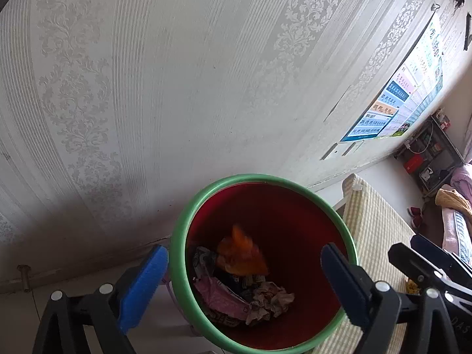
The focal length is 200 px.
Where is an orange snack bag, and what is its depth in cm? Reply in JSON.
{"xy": [242, 256], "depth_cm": 36.4}
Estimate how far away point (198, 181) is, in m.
0.401
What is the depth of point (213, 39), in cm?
17.0
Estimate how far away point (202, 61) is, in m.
0.189
